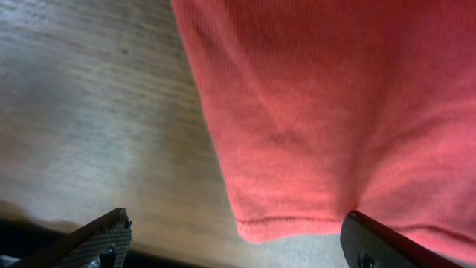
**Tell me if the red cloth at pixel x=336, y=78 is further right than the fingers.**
Yes

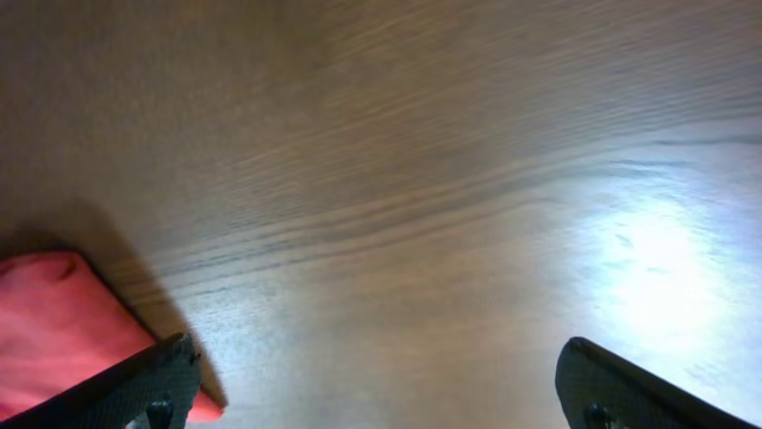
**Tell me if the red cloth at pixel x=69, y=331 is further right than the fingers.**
No

